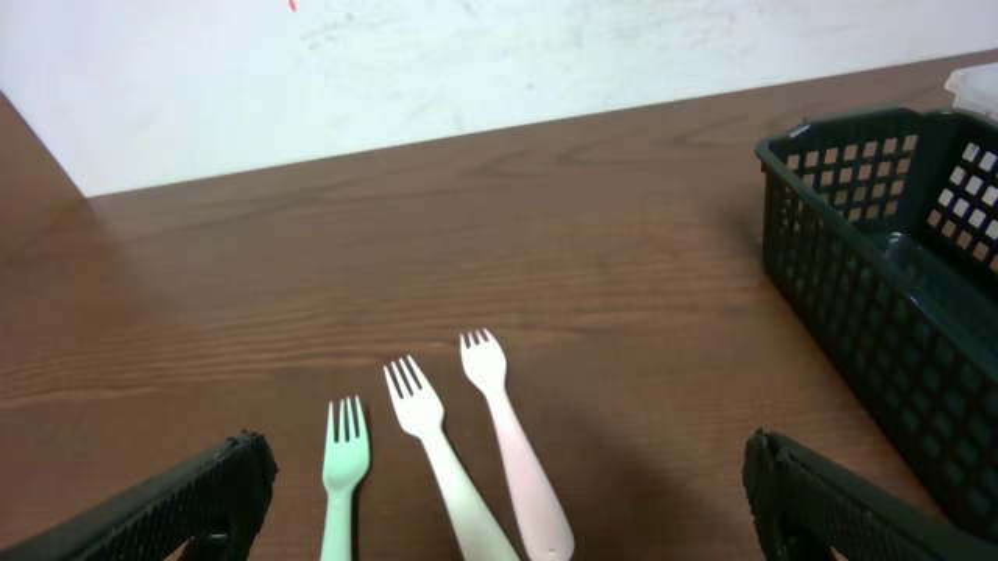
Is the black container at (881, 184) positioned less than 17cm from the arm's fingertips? no
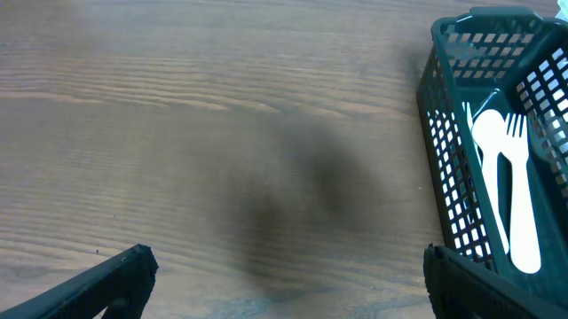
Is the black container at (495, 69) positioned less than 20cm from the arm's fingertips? no
